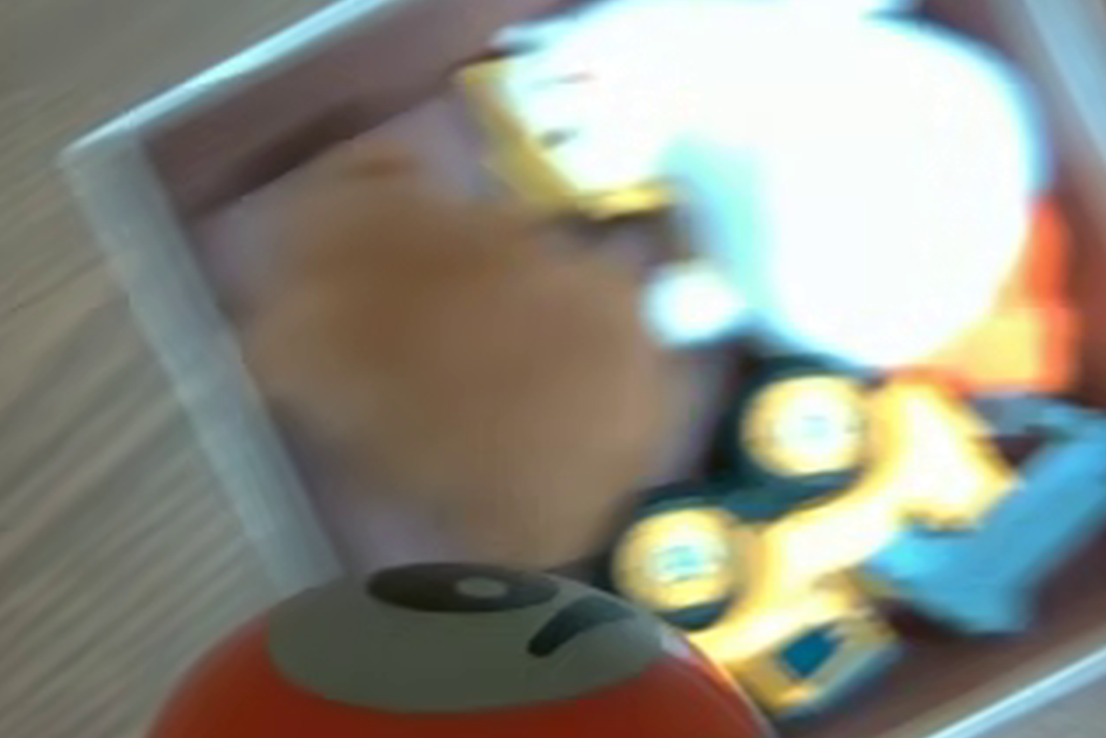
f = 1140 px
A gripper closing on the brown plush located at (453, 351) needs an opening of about 7cm.
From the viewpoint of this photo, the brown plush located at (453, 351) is 24cm away.
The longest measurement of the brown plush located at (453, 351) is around 10cm.
